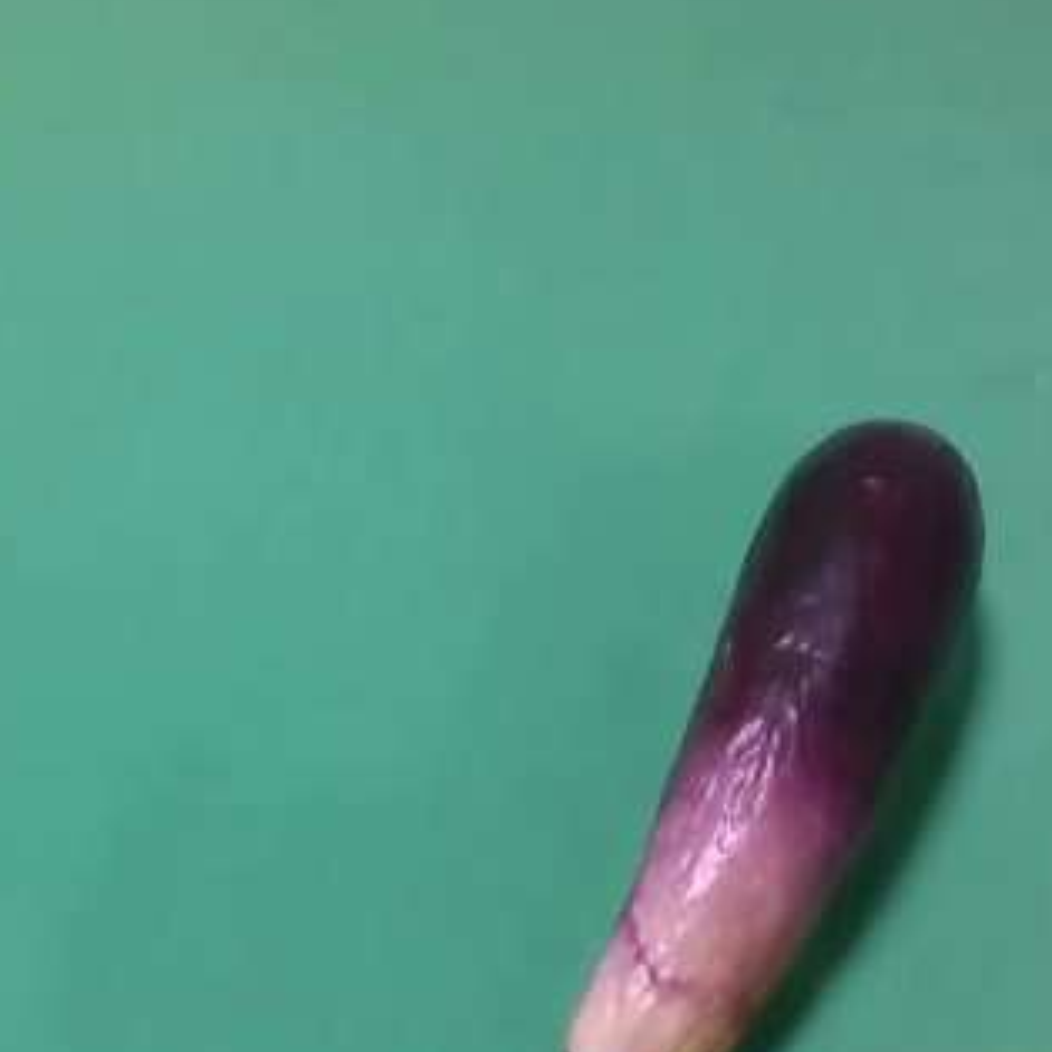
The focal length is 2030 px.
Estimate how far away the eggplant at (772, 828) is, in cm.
34.9
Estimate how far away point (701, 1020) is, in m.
0.345
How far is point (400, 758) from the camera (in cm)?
39.3
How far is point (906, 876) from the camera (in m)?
0.387
